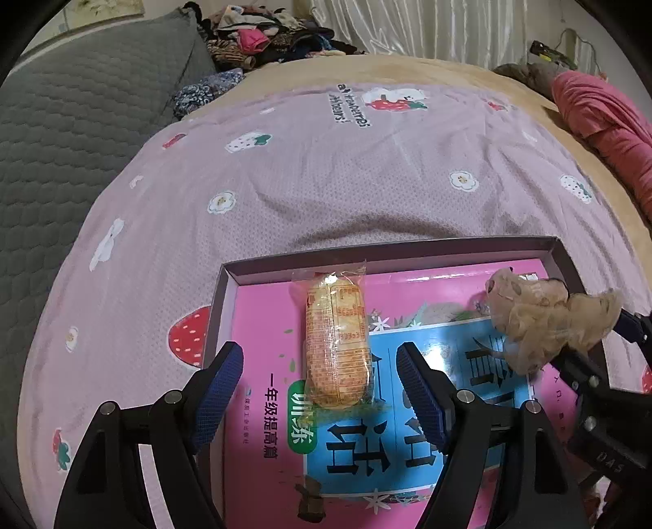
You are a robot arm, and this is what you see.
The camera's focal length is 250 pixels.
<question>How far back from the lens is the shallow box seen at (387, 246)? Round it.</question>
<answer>~18 centimeters</answer>
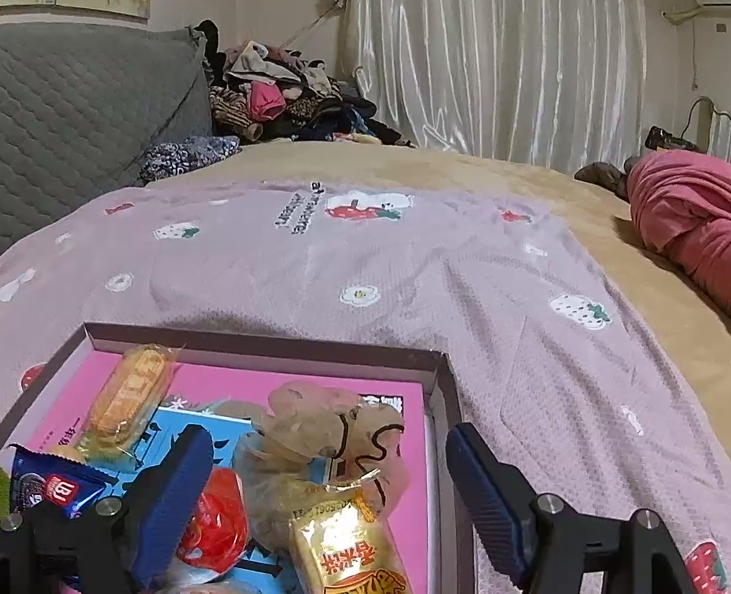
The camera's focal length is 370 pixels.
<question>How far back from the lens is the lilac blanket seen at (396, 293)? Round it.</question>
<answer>~35 centimeters</answer>
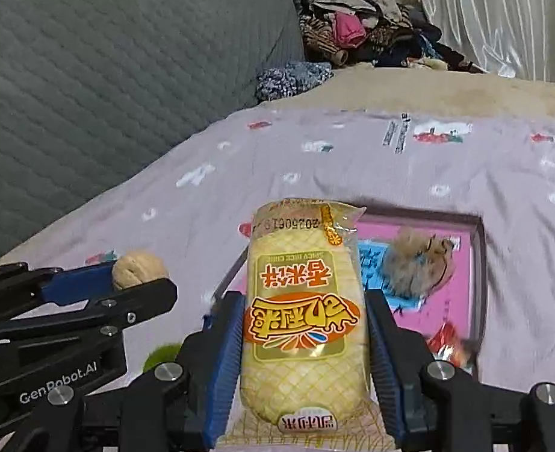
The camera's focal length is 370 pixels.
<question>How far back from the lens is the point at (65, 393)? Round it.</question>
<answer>~7 centimeters</answer>
